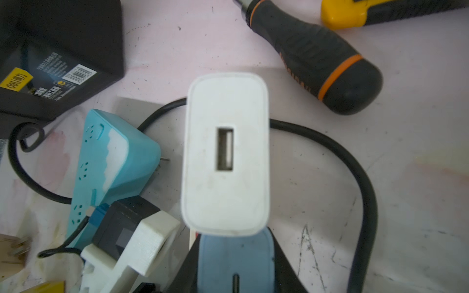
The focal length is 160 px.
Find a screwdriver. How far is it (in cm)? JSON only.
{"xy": [317, 57], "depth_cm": 10.5}
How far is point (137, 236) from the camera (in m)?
0.107
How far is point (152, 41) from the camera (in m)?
0.226
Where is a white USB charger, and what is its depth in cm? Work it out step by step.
Position in the image: (226, 151)
Edge pixels: (184, 154), (268, 154)
Span in pixels = 268 - 184 = 84 px
Real span ≈ 2.7 cm
Depth = focal length · real span / span in pixels = 160 · 2.7 / 84 = 5.1 cm
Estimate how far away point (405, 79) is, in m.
0.111
